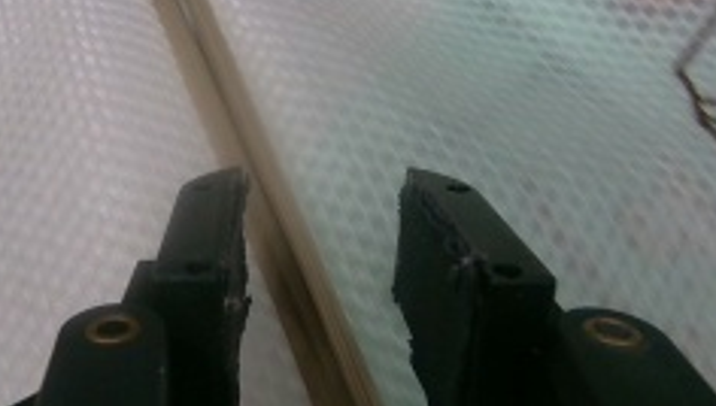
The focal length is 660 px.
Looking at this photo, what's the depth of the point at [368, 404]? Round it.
4 inches

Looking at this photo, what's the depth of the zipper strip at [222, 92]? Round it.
6 inches

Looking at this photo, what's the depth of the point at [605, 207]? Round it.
5 inches

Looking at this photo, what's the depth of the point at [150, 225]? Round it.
5 inches

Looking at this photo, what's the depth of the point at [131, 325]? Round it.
3 inches

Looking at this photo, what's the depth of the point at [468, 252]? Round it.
3 inches

